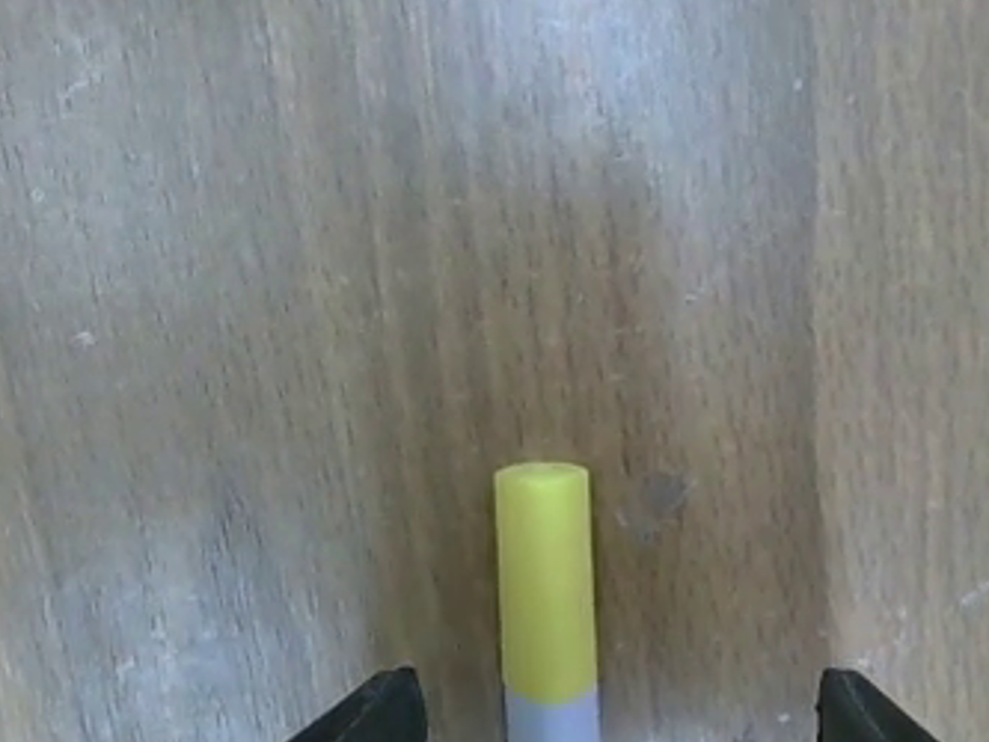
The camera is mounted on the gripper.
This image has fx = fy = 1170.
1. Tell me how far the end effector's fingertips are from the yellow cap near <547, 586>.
My estimate: 0.017 m.
